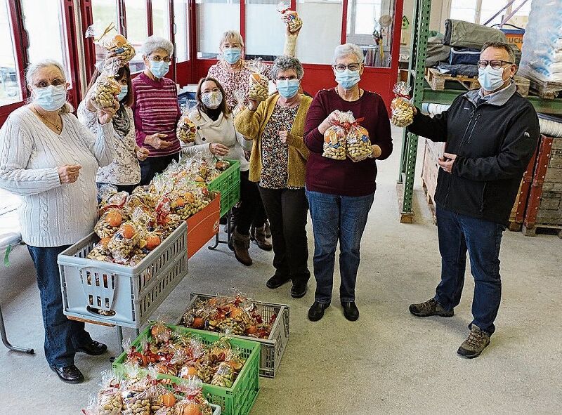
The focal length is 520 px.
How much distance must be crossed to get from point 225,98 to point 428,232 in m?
2.21

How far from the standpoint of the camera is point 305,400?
244 cm

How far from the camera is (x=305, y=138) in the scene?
2.75 m

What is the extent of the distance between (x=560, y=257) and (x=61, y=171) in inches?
148

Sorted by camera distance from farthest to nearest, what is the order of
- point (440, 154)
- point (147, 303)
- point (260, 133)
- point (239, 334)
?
1. point (440, 154)
2. point (260, 133)
3. point (239, 334)
4. point (147, 303)

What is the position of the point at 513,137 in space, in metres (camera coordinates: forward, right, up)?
(2.45, 1.10, 0.33)

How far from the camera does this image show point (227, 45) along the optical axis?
3971mm

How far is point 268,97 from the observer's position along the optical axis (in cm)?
305

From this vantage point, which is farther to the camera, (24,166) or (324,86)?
(324,86)

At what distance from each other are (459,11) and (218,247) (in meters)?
9.59

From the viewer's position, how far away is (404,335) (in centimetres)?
299

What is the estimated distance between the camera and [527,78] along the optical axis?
446cm

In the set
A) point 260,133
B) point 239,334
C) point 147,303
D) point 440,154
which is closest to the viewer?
point 147,303

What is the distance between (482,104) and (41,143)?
6.78 ft

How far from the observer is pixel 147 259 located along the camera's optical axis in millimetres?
2076

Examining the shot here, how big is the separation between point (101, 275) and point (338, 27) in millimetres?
7832

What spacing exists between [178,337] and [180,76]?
6989mm

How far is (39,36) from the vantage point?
4551 millimetres

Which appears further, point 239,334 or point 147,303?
point 239,334

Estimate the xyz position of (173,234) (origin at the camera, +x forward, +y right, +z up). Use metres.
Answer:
(2.35, -0.49, -0.12)

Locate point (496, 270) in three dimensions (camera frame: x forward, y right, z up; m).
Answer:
(2.70, 1.13, -0.33)

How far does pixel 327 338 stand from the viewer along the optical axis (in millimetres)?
2938

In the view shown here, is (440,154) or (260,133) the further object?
(440,154)
